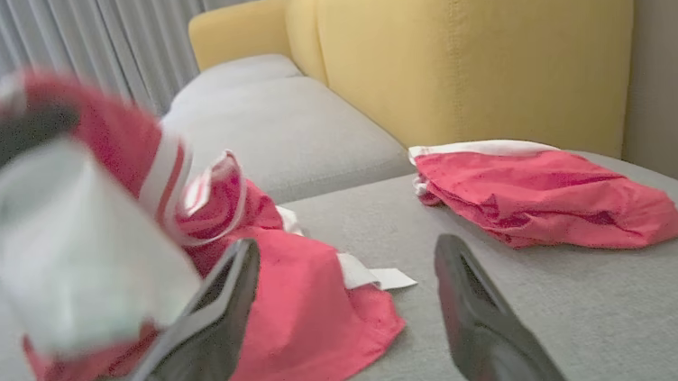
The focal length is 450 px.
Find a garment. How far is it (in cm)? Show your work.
Location: (526, 189)
Endpoints: (417, 195), (665, 195)
Size in the image = 665 − 417 = 248 px
Actual size ≈ 20.1 cm
Depth = focal length × actual size / size in the image = 450 × 20.1 / 248 = 36.5 cm
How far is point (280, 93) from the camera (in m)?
1.285
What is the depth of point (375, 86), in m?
0.954
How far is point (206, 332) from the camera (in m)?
0.079
